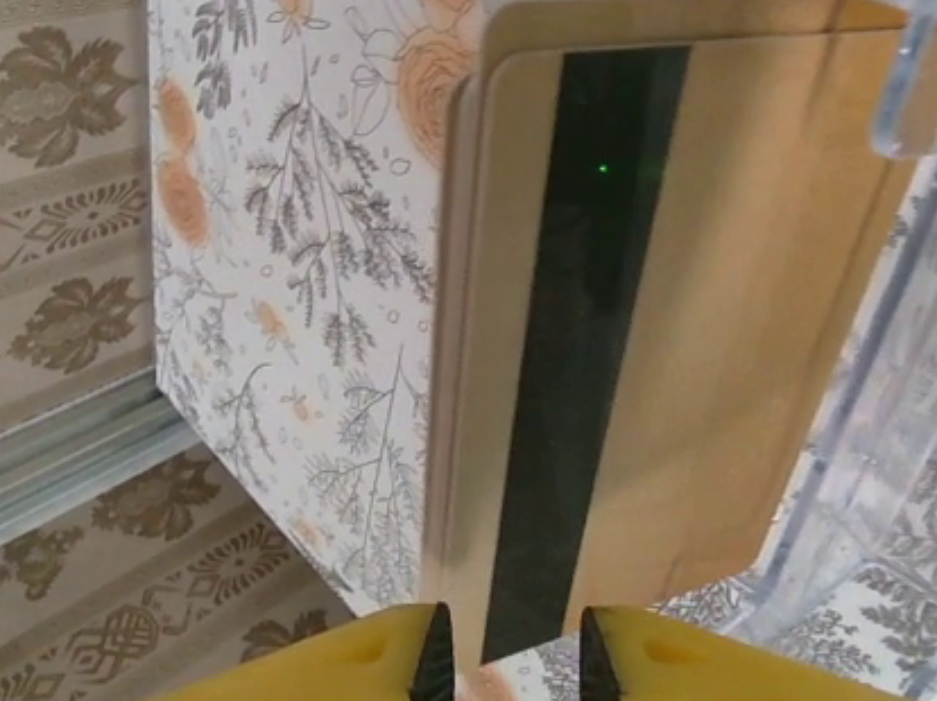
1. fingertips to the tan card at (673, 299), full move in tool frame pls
Right: 17 millimetres / up: 33 millimetres / forward: 16 millimetres
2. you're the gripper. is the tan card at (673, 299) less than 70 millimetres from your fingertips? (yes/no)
Yes
